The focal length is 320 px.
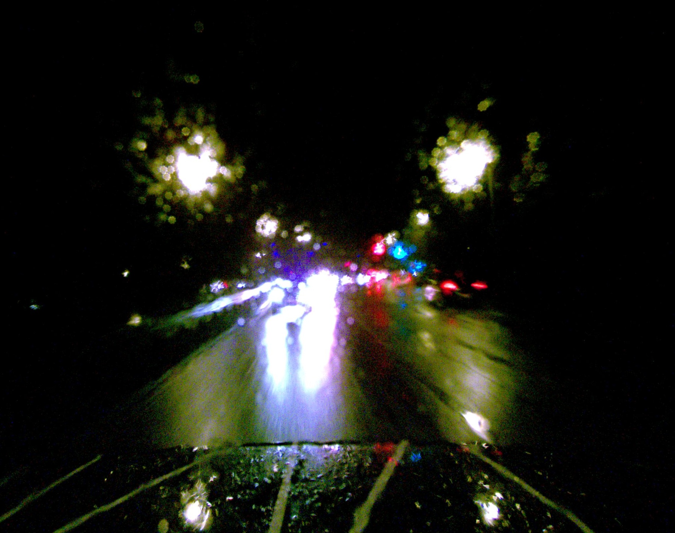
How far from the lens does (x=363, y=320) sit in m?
11.7

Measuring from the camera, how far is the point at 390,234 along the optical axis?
58940 millimetres

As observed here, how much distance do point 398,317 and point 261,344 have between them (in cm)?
627

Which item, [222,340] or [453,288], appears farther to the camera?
[453,288]

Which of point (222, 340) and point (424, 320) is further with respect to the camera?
point (424, 320)

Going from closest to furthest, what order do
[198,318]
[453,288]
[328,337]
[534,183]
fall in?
[198,318] < [328,337] < [453,288] < [534,183]

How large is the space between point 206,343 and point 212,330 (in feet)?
4.31

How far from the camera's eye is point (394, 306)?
16.4 meters

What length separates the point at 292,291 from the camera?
13.4 m

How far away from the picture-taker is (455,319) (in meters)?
11.5

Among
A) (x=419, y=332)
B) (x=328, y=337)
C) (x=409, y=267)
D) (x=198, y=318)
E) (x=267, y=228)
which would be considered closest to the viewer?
(x=198, y=318)

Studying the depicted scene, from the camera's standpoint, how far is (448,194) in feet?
112

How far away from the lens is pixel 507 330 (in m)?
23.0

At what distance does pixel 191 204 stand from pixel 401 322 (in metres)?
15.3

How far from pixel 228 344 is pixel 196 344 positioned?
822mm

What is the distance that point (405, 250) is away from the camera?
5059 centimetres

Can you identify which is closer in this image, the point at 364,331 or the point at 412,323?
the point at 364,331

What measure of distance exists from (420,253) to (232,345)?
5316 centimetres

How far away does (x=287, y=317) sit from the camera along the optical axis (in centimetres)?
1312

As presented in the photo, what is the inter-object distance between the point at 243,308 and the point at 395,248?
154 ft

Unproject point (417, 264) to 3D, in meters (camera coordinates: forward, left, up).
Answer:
(58.09, -13.71, 0.32)

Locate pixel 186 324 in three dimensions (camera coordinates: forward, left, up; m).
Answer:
(6.82, 3.33, -1.29)

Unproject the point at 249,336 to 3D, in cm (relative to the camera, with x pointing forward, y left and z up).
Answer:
(861, 240, -191)
